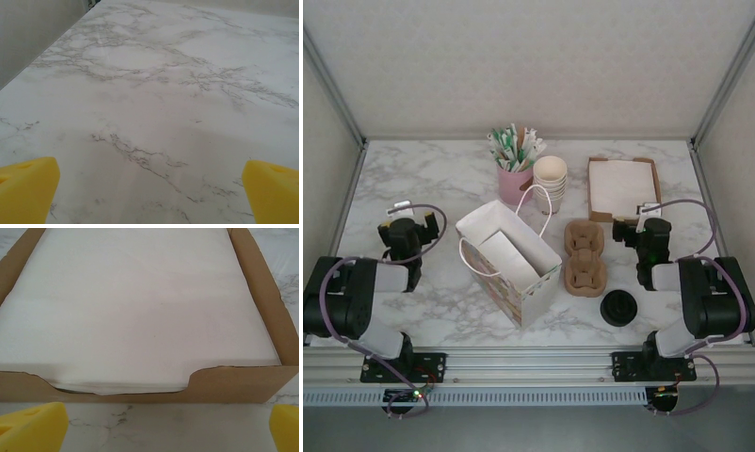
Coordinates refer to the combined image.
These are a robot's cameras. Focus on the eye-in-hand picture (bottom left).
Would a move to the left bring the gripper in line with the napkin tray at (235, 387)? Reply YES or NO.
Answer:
NO
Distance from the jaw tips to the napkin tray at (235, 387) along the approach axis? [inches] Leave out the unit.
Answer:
1.3
